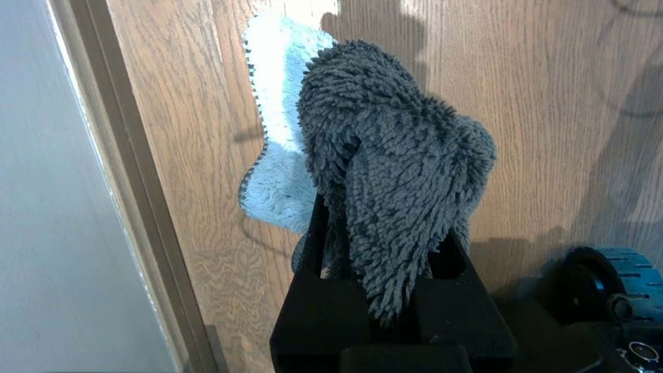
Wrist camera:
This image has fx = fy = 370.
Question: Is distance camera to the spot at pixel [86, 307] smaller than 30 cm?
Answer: no

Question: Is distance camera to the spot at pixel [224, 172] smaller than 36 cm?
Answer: no

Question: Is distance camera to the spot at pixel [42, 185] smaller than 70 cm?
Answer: yes

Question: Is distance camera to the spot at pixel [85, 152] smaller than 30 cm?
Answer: no

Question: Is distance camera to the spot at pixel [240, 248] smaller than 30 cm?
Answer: no

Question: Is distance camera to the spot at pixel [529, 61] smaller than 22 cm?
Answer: no

